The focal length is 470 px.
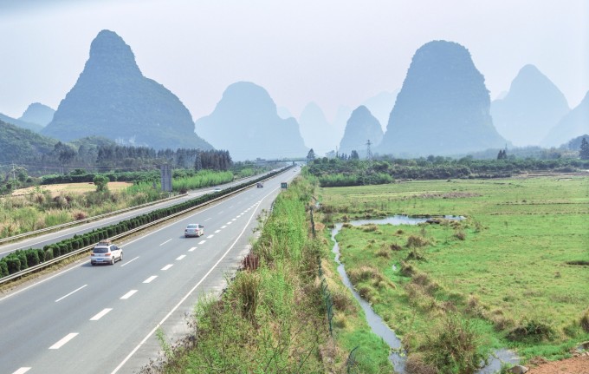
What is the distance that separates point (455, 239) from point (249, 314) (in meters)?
31.7

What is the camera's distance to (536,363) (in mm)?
18562

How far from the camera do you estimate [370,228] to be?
172ft

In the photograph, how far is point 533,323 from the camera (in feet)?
68.8

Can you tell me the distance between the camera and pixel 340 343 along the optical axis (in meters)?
19.8

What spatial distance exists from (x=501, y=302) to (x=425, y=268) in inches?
357

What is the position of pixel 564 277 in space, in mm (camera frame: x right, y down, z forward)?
(16628, 5552, 29062)

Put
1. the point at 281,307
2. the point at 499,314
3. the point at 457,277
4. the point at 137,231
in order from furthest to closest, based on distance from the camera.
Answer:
1. the point at 137,231
2. the point at 457,277
3. the point at 499,314
4. the point at 281,307

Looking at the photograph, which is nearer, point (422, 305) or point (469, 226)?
point (422, 305)

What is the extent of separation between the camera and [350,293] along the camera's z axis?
89.6 feet

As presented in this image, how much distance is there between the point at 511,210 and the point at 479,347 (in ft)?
164

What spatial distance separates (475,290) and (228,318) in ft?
59.9

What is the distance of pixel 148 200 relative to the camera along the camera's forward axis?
77.9 metres

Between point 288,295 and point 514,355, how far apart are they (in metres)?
10.1

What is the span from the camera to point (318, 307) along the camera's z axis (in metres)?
22.0

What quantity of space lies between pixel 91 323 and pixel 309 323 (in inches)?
359

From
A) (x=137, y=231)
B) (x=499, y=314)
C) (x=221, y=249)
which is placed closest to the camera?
(x=499, y=314)

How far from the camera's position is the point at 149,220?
49.4 m

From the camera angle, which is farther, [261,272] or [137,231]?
[137,231]

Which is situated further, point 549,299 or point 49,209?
point 49,209

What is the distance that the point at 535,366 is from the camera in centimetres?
1836

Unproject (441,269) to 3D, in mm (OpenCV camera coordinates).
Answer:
(10361, 5807, 33281)

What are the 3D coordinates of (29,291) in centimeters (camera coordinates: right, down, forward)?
(-1401, 555, 2497)
